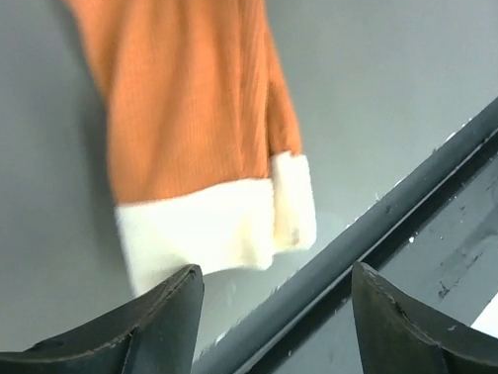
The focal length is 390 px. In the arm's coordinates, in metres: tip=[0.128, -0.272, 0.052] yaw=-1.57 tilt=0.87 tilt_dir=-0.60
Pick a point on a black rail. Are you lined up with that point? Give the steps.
Black rail: pixel (416, 198)
Going straight down, the gripper lands at: (264, 268)
Gap right in the picture ≈ 0.156 m
Gap up in the picture ≈ 0.013 m
Picture right, in the arm's axes = (cos(yaw), sin(yaw)) = (cos(-1.57), sin(-1.57)) = (0.001, -1.000)
Picture up, in the arm's axes = (-sin(yaw), cos(yaw)) = (1.000, 0.001)
Move = gap right * picture right + gap up * picture up = 0.156 * (0.001, -1.000) + 0.013 * (1.000, 0.001) = (0.013, -0.156) m
Target = tip + move = (0.128, -0.272) + (0.013, -0.156) = (0.141, -0.428) m
Length of the move = sqrt(0.013^2 + (-0.156)^2) = 0.157 m
Lined up (within 0.02 m)? 0.157 >= 0.02, so no
